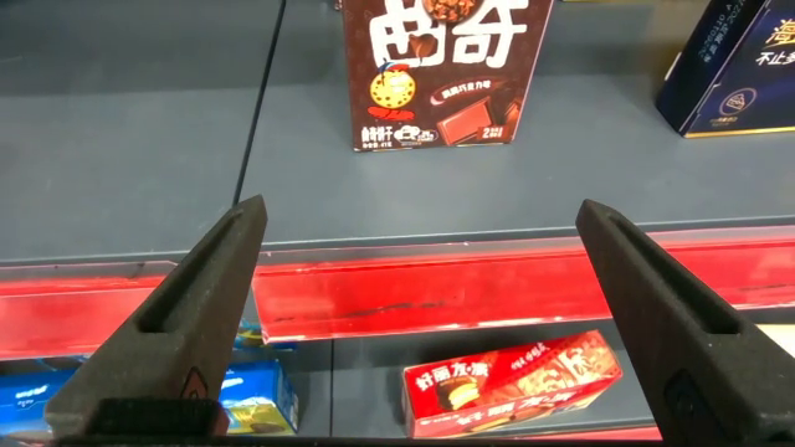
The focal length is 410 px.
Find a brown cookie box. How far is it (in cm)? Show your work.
Position in the image: (444, 68)
Opposite edges: (348, 75), (532, 75)
Span in the image = 532 − 348 = 184 px
True span ≈ 8.7 cm
Depth = focal length × true span / span in the image = 410 × 8.7 / 184 = 19.4 cm
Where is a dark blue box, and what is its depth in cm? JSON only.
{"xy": [733, 62], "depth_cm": 19.6}
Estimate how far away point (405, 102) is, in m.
0.20
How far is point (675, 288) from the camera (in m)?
0.09
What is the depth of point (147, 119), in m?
0.24
